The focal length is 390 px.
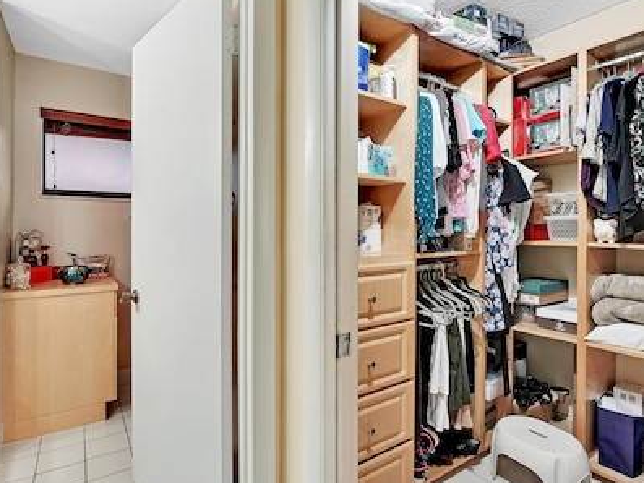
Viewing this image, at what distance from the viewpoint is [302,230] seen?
40.6 inches

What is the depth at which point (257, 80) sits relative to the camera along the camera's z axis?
1.06 metres

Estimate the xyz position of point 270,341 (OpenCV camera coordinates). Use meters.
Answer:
(-0.14, 0.28, 1.13)

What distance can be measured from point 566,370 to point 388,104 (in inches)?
76.6

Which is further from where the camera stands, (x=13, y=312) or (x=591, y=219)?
(x=13, y=312)

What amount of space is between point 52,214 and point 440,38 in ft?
9.20

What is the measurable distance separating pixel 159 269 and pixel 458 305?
137 cm

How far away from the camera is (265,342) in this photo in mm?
1125

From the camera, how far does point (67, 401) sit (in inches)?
99.4

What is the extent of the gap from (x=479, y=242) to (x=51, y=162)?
294 cm

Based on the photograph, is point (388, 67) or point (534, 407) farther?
point (534, 407)

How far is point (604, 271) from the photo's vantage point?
81.4 inches

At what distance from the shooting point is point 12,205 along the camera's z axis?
2683 mm

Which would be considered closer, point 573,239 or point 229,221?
point 229,221

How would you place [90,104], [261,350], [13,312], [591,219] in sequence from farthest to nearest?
1. [90,104]
2. [13,312]
3. [591,219]
4. [261,350]

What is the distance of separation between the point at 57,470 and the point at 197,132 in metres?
1.98

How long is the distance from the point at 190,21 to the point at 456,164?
131 cm

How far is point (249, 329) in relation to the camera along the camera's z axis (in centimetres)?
110

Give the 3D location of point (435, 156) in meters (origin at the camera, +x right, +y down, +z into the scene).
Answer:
(0.53, -0.40, 1.78)

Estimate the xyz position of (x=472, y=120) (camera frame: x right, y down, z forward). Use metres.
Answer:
(0.78, -0.63, 1.94)

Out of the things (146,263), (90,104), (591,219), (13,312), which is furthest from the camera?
(90,104)

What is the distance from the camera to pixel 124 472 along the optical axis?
211 cm

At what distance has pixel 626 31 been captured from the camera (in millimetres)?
1954
